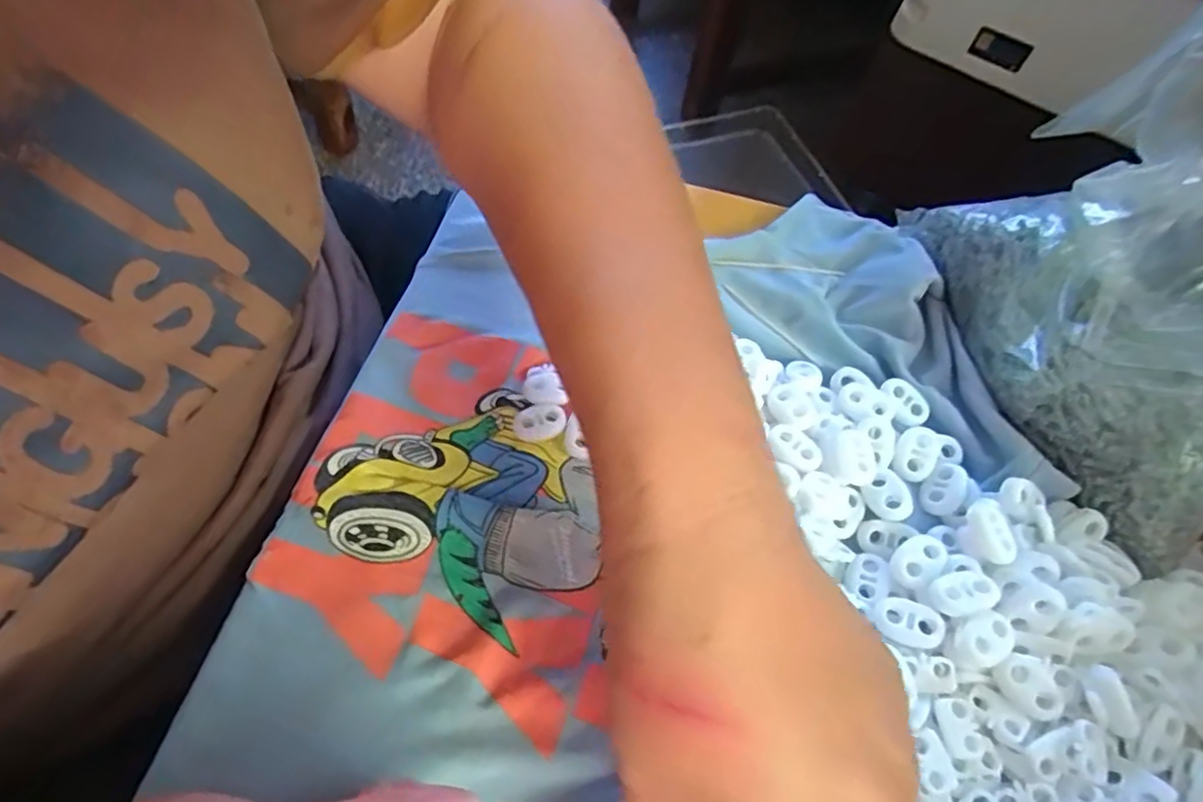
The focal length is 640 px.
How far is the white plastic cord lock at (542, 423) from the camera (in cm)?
26.8
